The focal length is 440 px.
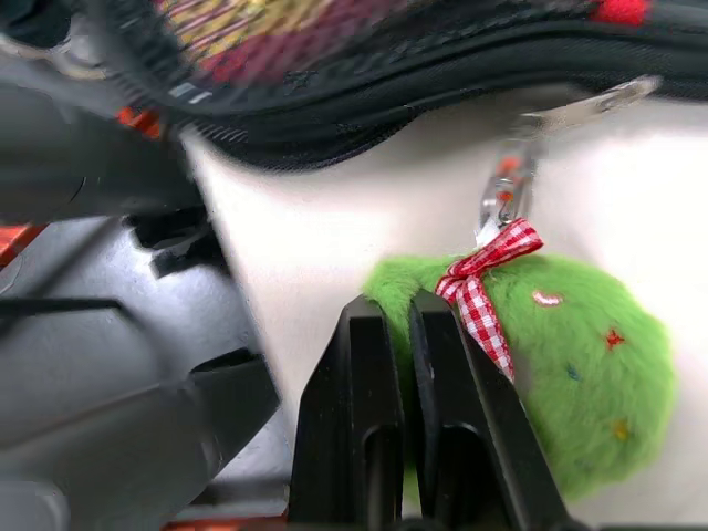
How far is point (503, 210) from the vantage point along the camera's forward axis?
10.8 cm

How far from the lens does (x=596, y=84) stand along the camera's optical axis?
0.357 ft

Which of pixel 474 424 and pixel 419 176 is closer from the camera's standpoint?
pixel 474 424

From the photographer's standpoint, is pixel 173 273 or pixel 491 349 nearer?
pixel 491 349

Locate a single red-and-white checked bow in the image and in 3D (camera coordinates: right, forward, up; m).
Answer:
[478,308], at (0.027, 0.092, -0.009)

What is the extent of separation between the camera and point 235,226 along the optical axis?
0.374ft

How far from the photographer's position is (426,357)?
0.07m

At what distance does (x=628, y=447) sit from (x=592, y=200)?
5.9 centimetres

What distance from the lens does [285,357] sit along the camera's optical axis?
0.357 ft

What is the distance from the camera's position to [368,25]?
0.10 metres

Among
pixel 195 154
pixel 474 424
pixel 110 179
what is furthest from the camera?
pixel 110 179

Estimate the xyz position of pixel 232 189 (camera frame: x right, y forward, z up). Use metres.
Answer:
(-0.030, 0.114, 0.020)

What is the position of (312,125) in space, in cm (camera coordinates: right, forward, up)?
(-0.9, 10.7, 3.4)

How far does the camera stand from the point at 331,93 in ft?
0.33

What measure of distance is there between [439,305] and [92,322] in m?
0.89

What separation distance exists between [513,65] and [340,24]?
4.2 cm

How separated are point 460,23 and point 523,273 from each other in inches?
2.28

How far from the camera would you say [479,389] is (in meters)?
0.07
